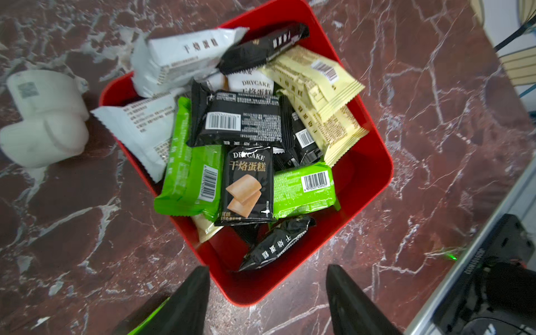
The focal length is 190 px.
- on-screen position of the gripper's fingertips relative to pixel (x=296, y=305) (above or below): above
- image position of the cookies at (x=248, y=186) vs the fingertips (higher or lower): higher
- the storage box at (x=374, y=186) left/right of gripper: right
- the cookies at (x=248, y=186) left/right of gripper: left
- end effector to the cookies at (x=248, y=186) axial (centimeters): 7.2
